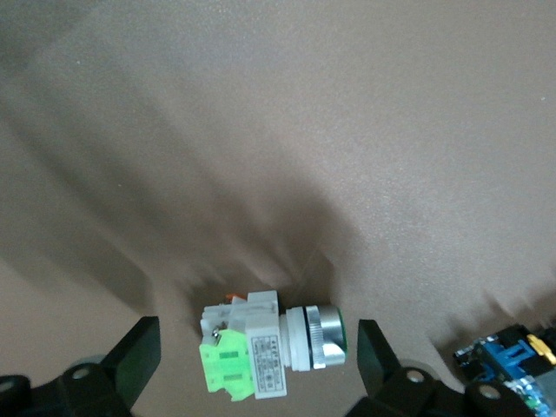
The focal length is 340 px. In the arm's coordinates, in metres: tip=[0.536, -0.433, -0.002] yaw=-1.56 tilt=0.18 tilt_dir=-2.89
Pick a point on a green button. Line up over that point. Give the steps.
Green button: pixel (269, 343)
Going straight down, the gripper lands at: (259, 339)
Error right in the picture ≈ 0.005 m
Error up in the picture ≈ 0.014 m
Picture right, in the arm's axes = (cos(yaw), sin(yaw)) = (cos(-1.56), sin(-1.56)) = (0.011, -1.000)
Picture up, in the arm's axes = (-sin(yaw), cos(yaw)) = (1.000, 0.011)
Move = error right · picture right + error up · picture up = 0.005 · (0.011, -1.000) + 0.014 · (1.000, 0.011) = (0.014, -0.005) m
Goal = tip + move = (0.536, -0.433) + (0.014, -0.005) = (0.550, -0.438) m
Distance to move = √(0.014² + (-0.005)²) = 0.015 m
Lined up already (within 0.02 m)? 0.015 < 0.02, so yes
